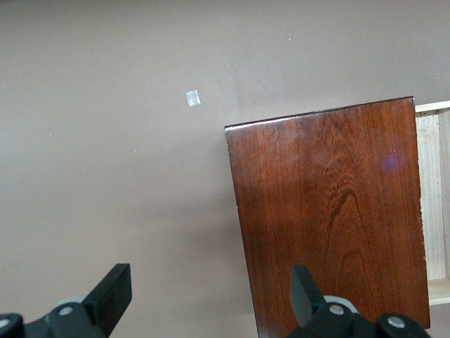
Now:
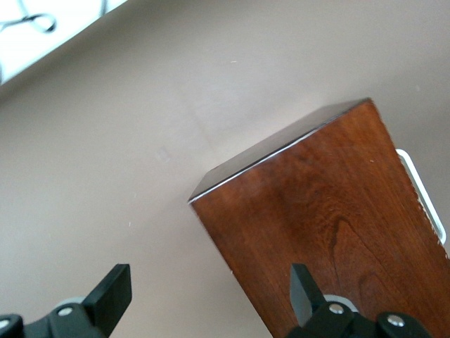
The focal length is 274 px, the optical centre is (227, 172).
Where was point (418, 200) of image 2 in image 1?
[419, 200]
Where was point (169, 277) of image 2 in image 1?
[152, 215]
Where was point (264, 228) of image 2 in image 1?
[282, 177]
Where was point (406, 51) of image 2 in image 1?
[436, 90]
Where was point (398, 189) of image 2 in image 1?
[406, 184]
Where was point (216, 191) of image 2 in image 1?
[252, 127]
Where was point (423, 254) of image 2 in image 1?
[406, 249]
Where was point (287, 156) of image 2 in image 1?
[326, 119]
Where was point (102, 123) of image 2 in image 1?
[147, 46]
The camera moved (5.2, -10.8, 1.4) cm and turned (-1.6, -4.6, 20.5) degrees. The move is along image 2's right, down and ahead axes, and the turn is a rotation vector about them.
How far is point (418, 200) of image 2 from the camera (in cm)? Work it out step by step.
Same point in image 1: (419, 200)
Lens distortion: small
With the camera's turn undone = (419, 200) rotated by (1.6, 4.6, -20.5) degrees = (450, 117)
Disparity in y = 117 - 200 = -83 px
Pixels from centre = 117 - 172 = -55 px
Depth = (focal length * move down - pixels from centre * move ahead) / disparity = (274 * (-10.8) - (-55) * 1.4) / (-83) = (-2959.2 - (-77)) / (-83) = -2882.2 / (-83) = 34.7 cm
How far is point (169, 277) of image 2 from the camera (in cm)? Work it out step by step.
Same point in image 1: (152, 215)
Lens distortion: small
With the camera's turn undone = (152, 215) rotated by (1.6, 4.6, -20.5) degrees = (193, 226)
Disparity in y = 226 - 277 = -51 px
Pixels from centre = 226 - 172 = 54 px
Depth = (focal length * move down - pixels from centre * move ahead) / disparity = (274 * (-10.8) - 54 * 1.4) / (-51) = (-2959.2 - 75.6) / (-51) = -3034.8 / (-51) = 59.5 cm
